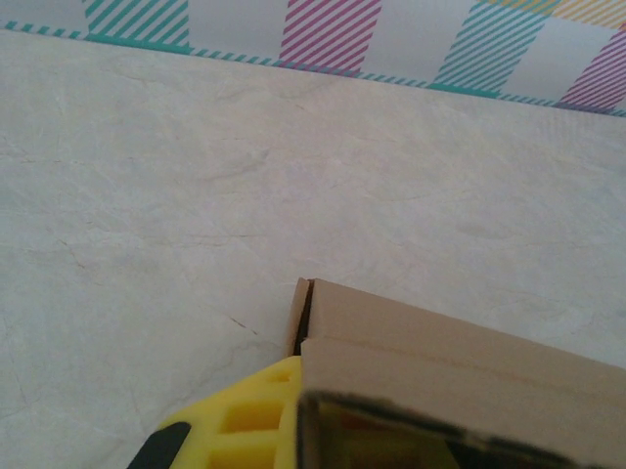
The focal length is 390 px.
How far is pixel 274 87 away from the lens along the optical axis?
343 millimetres

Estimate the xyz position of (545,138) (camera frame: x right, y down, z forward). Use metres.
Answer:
(0.247, -0.101, 0.395)

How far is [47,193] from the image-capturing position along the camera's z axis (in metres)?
0.231

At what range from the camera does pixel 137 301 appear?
20.5cm

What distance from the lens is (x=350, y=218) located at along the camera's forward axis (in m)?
0.273

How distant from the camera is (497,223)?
0.994 feet

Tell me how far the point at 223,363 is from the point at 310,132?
0.653 ft

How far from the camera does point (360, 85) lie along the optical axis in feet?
1.231

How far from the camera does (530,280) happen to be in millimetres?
275

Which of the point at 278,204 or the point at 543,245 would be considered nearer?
the point at 278,204

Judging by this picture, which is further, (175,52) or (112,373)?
(175,52)

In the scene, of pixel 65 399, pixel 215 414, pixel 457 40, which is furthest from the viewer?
pixel 457 40

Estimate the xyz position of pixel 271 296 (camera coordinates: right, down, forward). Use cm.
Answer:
(-2.1, 3.5, 22.4)

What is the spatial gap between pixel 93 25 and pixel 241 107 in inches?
6.48

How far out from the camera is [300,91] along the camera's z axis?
34.9 centimetres

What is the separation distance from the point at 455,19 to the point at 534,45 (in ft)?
0.338

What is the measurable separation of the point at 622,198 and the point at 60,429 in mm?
468

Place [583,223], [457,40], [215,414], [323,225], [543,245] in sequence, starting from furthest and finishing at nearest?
[457,40] > [583,223] > [543,245] > [323,225] > [215,414]

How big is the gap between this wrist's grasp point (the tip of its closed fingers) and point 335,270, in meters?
0.153

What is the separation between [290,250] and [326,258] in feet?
0.078

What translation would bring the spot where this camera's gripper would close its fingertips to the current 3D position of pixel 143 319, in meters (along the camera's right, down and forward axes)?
(-0.087, 0.009, 0.108)

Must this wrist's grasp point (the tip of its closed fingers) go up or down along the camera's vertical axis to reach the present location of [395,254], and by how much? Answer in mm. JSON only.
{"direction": "up", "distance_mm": 22}

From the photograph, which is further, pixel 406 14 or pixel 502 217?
pixel 406 14

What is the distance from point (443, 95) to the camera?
40.0 cm

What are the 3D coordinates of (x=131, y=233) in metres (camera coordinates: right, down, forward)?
(-0.105, -0.002, 0.228)

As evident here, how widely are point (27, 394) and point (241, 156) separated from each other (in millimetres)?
188

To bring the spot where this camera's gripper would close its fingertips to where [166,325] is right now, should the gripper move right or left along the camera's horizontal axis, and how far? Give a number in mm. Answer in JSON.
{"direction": "left", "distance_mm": 75}
